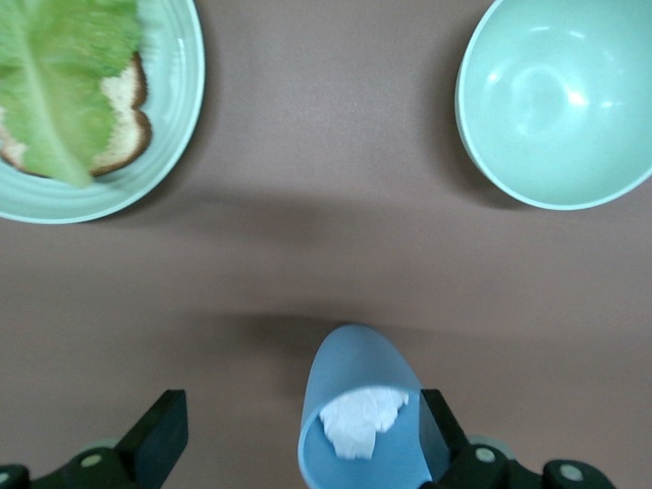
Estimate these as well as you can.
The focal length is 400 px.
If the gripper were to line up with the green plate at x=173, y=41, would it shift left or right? left
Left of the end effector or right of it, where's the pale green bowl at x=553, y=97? right
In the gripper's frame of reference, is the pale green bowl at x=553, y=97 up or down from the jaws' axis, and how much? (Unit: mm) 154 millimeters up
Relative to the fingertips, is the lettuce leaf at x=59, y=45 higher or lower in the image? higher
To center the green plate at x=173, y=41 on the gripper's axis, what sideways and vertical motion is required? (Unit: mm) 86 millimeters left / 183 millimeters up
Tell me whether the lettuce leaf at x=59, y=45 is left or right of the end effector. left
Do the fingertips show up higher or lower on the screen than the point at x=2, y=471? higher
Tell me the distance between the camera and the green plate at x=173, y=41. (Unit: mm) 241 millimeters
